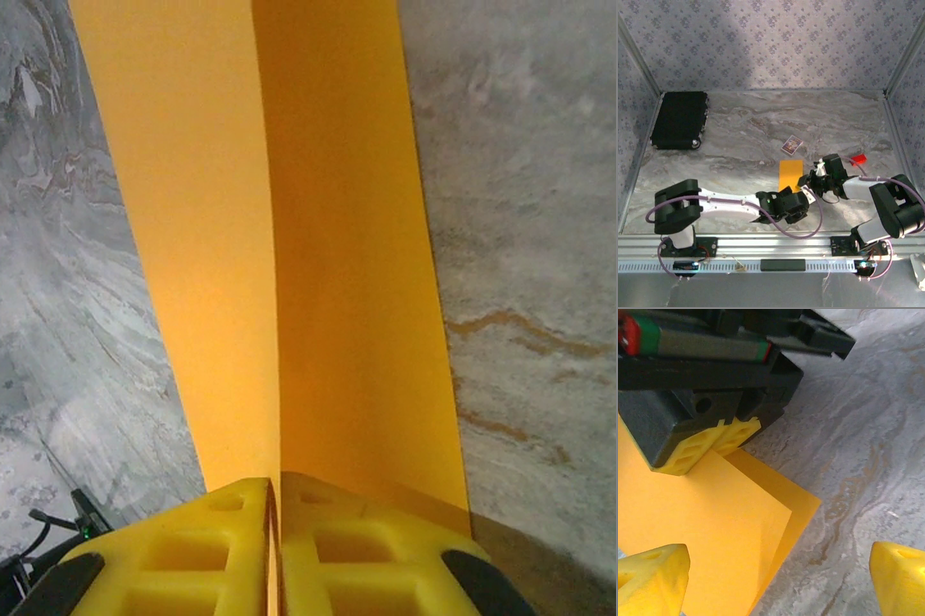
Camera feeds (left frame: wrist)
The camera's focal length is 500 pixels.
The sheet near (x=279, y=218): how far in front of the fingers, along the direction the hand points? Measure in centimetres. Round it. Estimated 1 centimetre.
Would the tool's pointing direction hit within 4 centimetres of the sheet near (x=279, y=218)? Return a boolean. false
